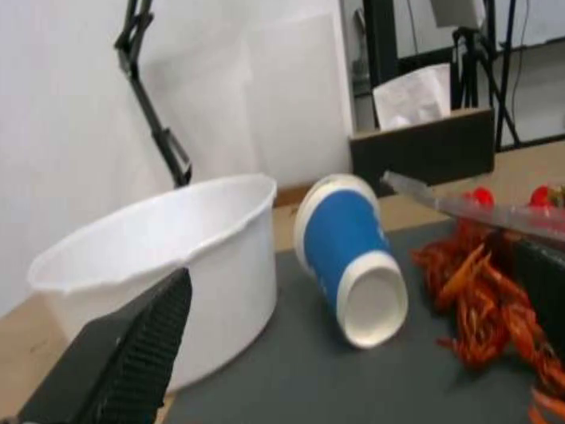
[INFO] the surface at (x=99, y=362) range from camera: 82 mm
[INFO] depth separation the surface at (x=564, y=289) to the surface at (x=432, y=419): 143 mm
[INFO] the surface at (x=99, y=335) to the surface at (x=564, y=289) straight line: 112 mm
